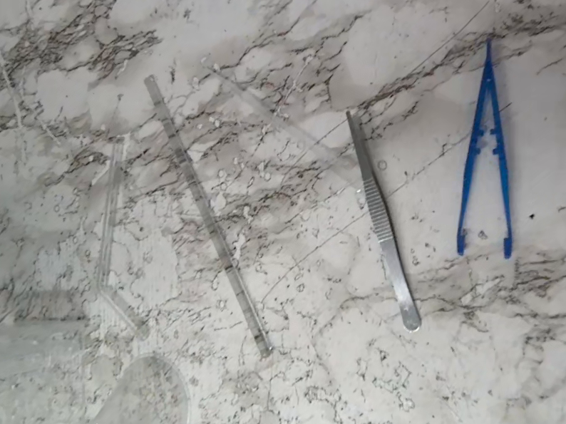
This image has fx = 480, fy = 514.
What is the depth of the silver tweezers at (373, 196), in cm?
25.1
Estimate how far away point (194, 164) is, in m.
0.324
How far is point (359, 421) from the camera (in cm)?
26.8
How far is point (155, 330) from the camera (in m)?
0.325
